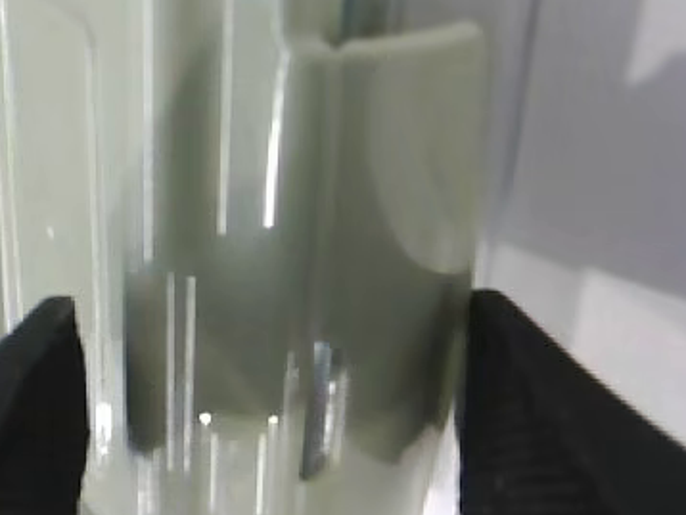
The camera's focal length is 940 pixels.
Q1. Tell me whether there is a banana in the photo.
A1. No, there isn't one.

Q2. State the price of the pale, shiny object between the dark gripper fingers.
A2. Can't tell from the photo.

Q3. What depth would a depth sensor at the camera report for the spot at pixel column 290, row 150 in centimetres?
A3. 9.4 cm

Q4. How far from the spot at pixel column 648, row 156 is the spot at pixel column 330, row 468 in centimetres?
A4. 5.8 cm

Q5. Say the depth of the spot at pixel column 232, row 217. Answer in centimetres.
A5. 9.9 cm

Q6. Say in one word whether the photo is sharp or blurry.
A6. Blurry

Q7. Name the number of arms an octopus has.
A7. An octopus has eight arms.

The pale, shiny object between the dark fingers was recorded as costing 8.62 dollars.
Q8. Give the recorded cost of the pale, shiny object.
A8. 8.62 dollars

